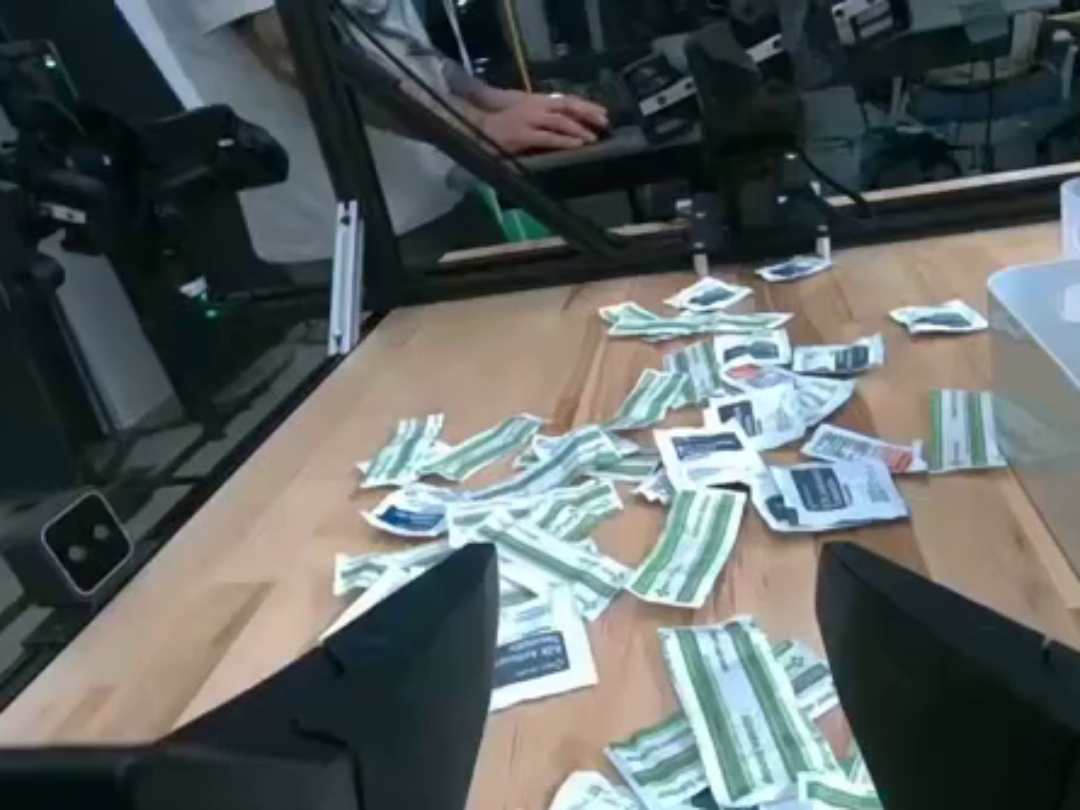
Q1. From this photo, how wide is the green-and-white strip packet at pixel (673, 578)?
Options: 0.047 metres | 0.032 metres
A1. 0.032 metres

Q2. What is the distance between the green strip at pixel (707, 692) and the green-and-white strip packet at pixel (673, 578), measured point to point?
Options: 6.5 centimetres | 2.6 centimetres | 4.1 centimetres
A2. 6.5 centimetres

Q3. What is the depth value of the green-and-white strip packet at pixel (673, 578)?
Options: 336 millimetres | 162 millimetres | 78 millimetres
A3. 336 millimetres

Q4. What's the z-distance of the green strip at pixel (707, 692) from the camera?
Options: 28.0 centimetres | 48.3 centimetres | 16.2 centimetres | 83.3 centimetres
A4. 28.0 centimetres

